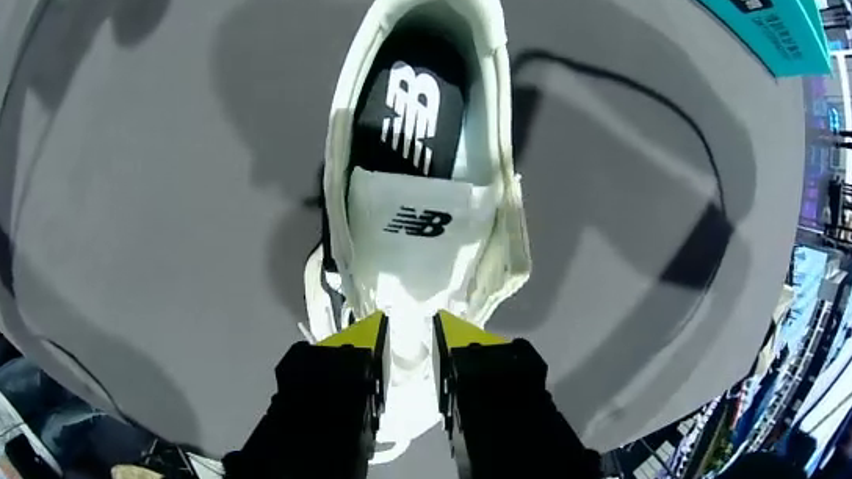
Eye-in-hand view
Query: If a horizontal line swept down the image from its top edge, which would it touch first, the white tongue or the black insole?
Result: the black insole
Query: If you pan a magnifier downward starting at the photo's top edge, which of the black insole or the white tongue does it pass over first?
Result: the black insole
